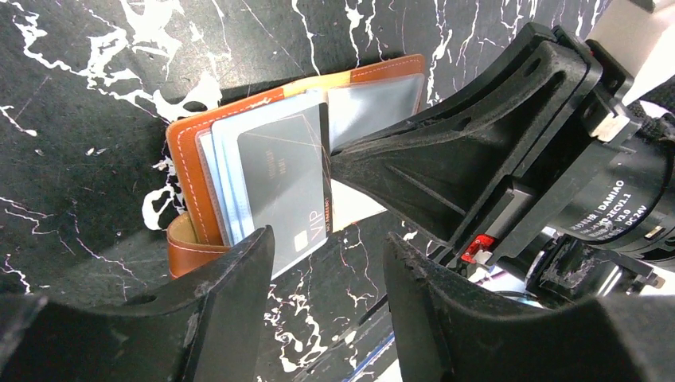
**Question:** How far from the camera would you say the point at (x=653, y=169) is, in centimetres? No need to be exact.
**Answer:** The estimated depth of the point at (x=653, y=169) from the camera is 14 centimetres.

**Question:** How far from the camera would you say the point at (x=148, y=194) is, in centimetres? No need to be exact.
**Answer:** The estimated depth of the point at (x=148, y=194) from the camera is 15 centimetres.

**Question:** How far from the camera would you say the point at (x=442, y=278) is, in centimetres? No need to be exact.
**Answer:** The estimated depth of the point at (x=442, y=278) from the camera is 9 centimetres.

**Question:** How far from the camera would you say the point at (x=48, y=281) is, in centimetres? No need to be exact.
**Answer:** The estimated depth of the point at (x=48, y=281) from the camera is 14 centimetres.

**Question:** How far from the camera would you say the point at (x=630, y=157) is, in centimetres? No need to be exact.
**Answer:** The estimated depth of the point at (x=630, y=157) from the camera is 14 centimetres.

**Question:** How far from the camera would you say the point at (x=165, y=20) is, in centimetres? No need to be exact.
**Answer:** The estimated depth of the point at (x=165, y=20) from the camera is 13 centimetres.

